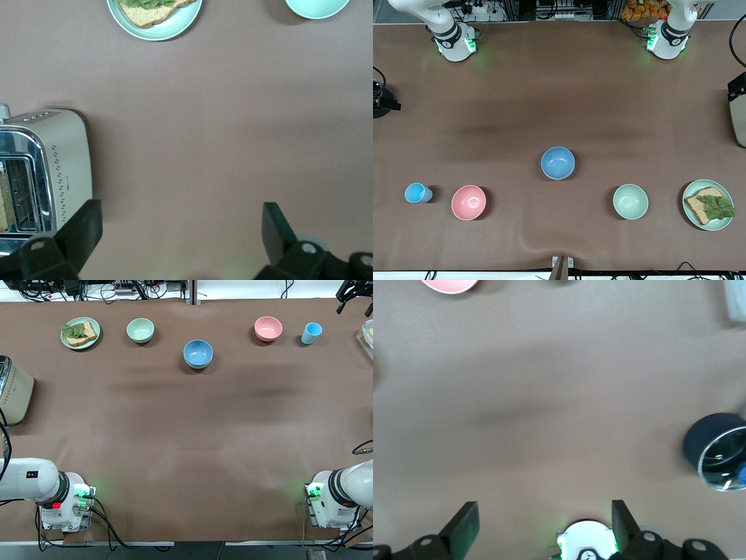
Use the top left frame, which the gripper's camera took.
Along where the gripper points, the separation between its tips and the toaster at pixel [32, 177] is 317 millimeters.
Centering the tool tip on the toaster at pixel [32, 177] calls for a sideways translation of 291 millimeters to the left.
